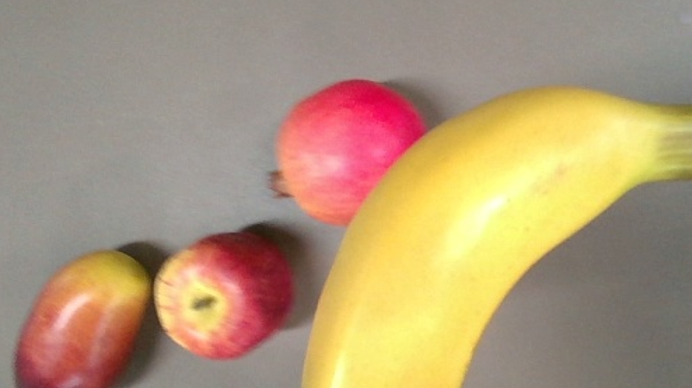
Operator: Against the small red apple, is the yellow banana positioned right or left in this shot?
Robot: right
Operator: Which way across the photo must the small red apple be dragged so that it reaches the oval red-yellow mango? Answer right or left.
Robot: left
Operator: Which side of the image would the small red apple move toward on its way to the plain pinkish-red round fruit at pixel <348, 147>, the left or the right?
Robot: right
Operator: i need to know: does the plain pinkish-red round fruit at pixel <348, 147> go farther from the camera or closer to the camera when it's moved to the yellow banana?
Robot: closer
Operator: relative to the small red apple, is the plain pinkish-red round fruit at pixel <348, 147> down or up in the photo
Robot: up
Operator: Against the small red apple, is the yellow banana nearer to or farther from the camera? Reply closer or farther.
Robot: closer
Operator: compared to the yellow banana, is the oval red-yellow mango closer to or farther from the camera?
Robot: farther
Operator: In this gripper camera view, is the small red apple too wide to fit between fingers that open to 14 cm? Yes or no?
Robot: No
